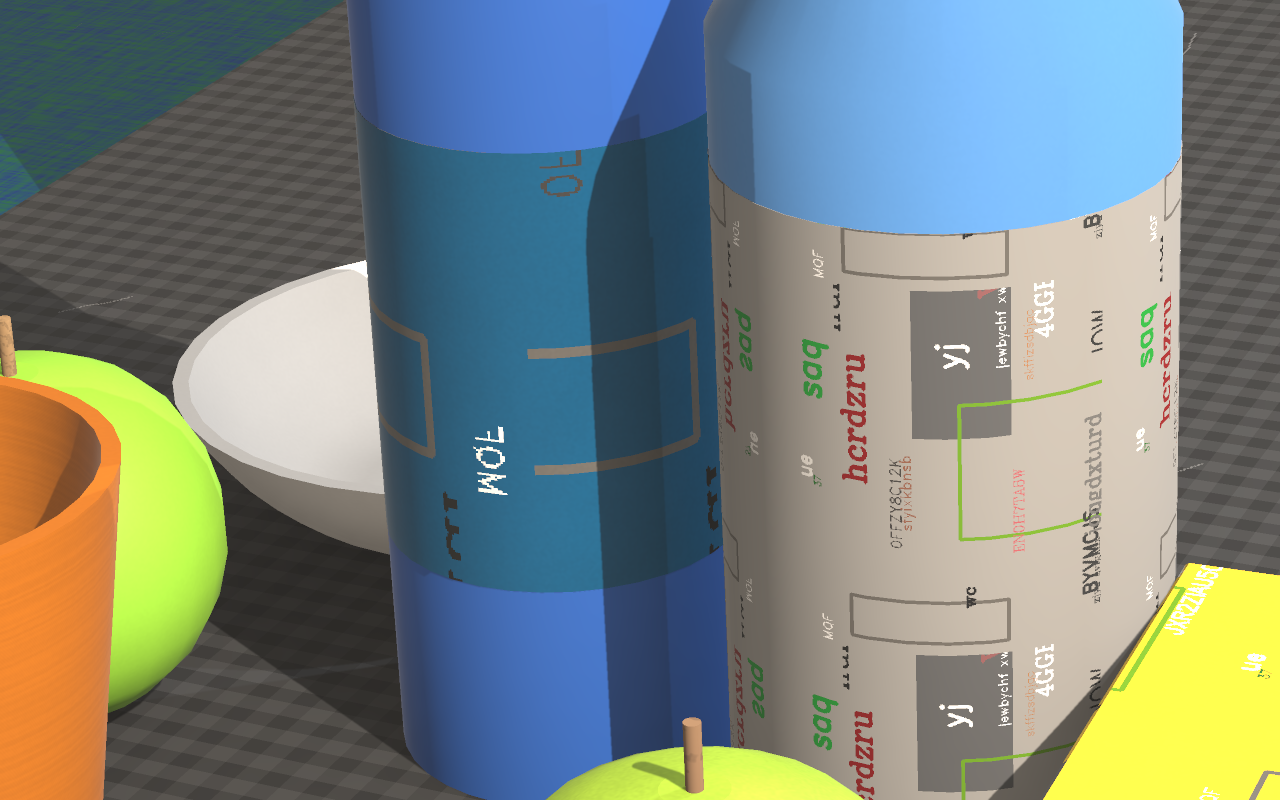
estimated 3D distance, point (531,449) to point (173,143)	340 millimetres
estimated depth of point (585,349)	614 millimetres
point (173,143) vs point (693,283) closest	point (693,283)
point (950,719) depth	584 millimetres
